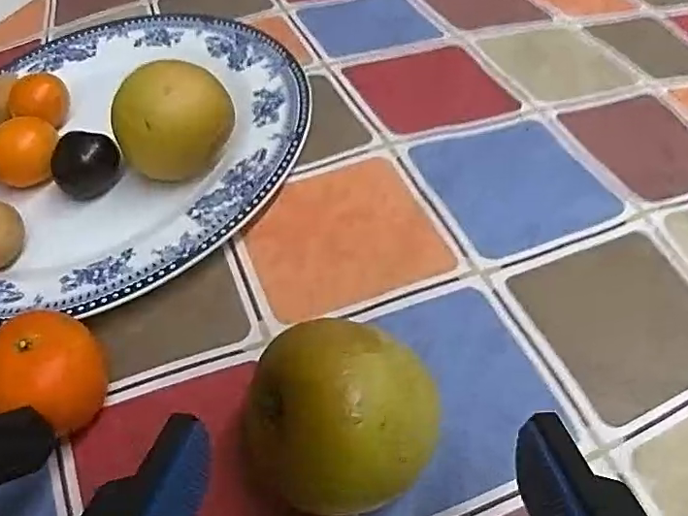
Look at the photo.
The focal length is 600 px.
[INFO] more distant: the loose orange at (45,371) or the blue-and-white plate at (268,168): The blue-and-white plate.
[INFO] range to the large yellow-green fruit at (173,119): 204 mm.
[INFO] the large green fruit at (343,417) depth estimate: 126 mm.
[INFO] spatial distance the large green fruit at (343,417) to the blue-and-white plate at (268,168): 123 mm.
[INFO] the large green fruit at (343,417) width estimate: 47 mm.
